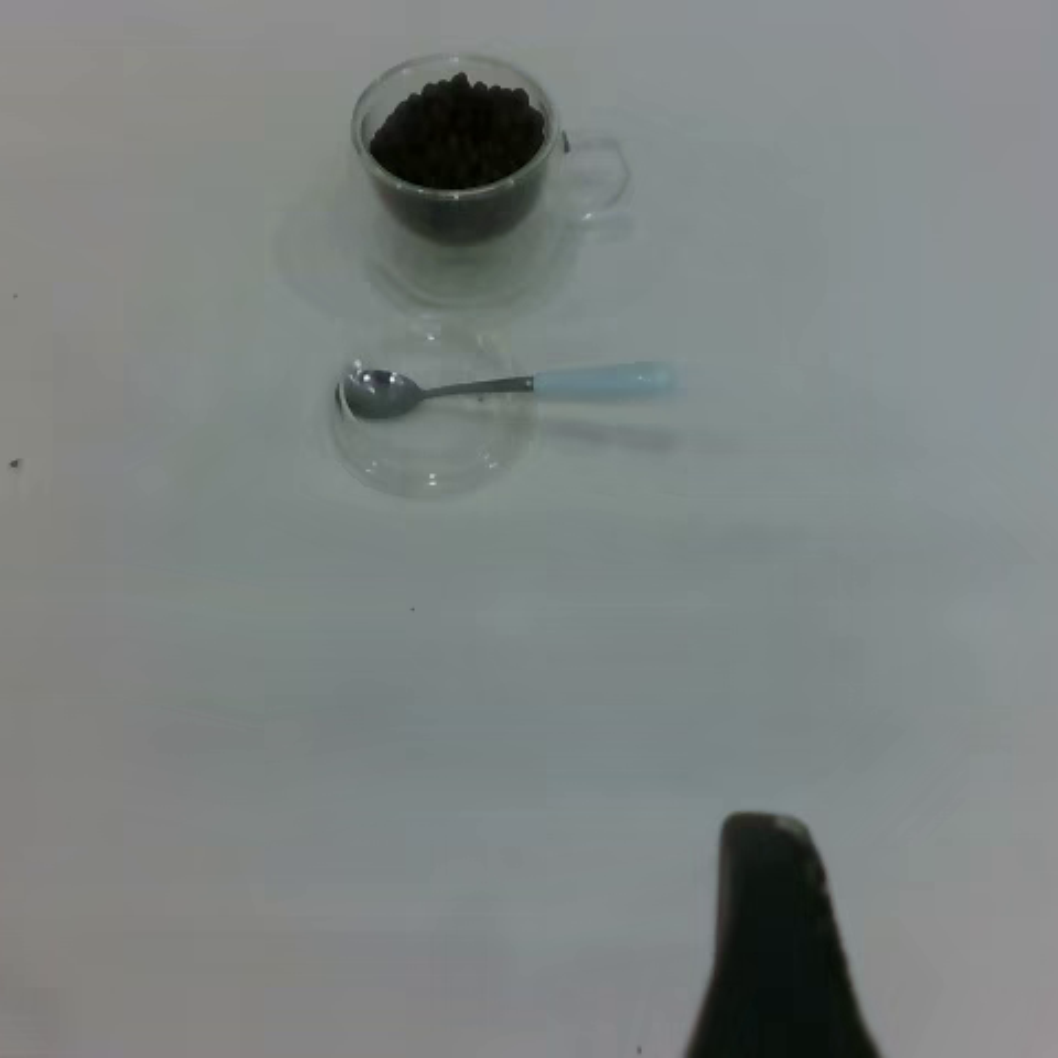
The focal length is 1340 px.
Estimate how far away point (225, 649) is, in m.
0.523
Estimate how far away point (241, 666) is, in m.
0.519
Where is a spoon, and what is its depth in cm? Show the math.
Position in the image: (378, 395)
Edge pixels: (340, 392), (673, 387)
Apparent span = sqrt((673 - 340)^2 + (392 - 387)^2) = 333 px
Actual span: about 14.5 cm
Depth = focal length * actual span / apparent span = 1340 * 14.5 / 333 = 58.3 cm
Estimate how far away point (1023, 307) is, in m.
0.606
